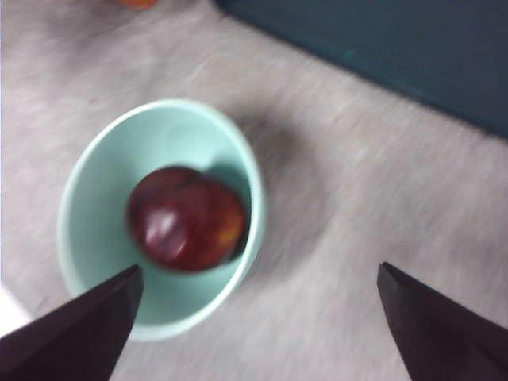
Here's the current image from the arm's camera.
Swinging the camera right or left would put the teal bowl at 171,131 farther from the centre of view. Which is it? right
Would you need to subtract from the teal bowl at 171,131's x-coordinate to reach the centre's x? no
